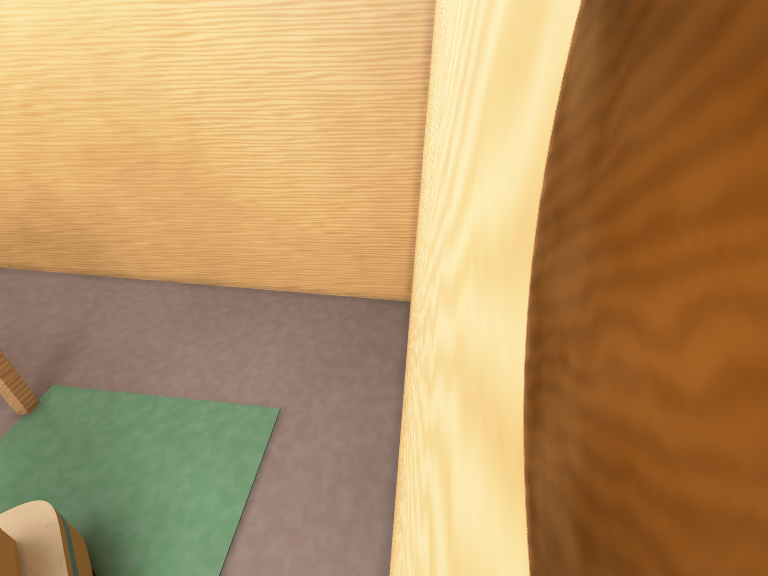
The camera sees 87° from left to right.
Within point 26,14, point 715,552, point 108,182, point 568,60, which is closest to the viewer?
point 715,552

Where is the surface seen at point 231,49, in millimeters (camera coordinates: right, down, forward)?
(-573, -897, 1528)

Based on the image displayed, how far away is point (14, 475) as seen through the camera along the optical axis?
135.2 centimetres

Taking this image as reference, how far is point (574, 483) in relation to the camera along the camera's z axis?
126mm

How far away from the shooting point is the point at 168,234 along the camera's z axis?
206.0 cm

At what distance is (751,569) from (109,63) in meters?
2.127

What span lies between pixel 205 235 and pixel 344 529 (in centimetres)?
149.6

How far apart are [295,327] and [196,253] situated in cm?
67.3

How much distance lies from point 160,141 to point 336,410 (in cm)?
138.0

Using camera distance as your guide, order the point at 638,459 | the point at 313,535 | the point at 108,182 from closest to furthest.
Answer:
the point at 638,459, the point at 313,535, the point at 108,182

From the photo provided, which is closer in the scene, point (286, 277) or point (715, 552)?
point (715, 552)

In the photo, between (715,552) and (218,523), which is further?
(218,523)

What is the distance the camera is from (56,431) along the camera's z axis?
1486mm

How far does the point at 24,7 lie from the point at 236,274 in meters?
1.297

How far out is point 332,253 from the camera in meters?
2.028

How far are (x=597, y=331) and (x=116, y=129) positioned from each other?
7.086 feet

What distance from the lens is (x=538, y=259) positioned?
7.12 inches

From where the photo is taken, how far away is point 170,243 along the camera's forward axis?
209.2 centimetres

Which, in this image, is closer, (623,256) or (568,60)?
(623,256)

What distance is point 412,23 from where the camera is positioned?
4.663 ft

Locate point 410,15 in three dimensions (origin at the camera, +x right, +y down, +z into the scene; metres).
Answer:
(0.092, -0.944, 1.408)

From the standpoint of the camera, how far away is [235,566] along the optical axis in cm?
116.7

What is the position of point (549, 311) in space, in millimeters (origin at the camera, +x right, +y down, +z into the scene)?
(66, 9, 161)
